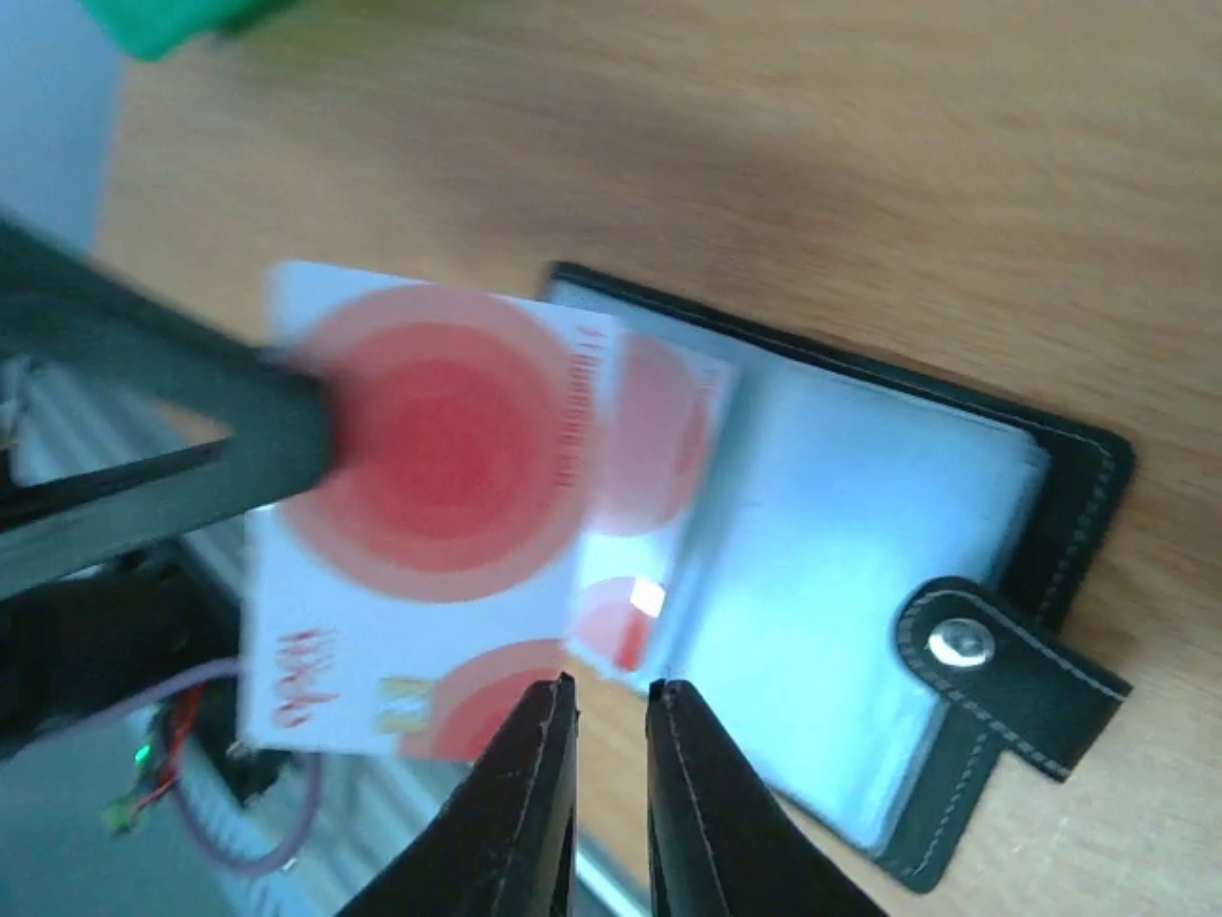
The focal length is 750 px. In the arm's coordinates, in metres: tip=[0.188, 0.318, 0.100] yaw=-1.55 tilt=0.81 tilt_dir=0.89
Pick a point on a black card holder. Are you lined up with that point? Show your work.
Black card holder: pixel (1037, 702)
Spot straight below the gripper: (856, 623)
Gap right in the picture: about 0.037 m
Gap up in the picture: about -0.007 m
Picture right, in the arm's axes = (cos(yaw), sin(yaw)) = (cos(-1.55), sin(-1.55)) = (0.021, -1.000)
Picture up, in the arm's axes = (-sin(yaw), cos(yaw)) = (1.000, 0.021)
Move = gap right * picture right + gap up * picture up = 0.037 * (0.021, -1.000) + (-0.007) * (1.000, 0.021) = (-0.006, -0.037) m
Target = tip + move = (0.188, 0.318) + (-0.006, -0.037) = (0.182, 0.281) m
Length of the move = sqrt((-0.006)^2 + (-0.037)^2) = 0.037 m
Lined up (within 0.02 m)? 0.037 >= 0.02, so no
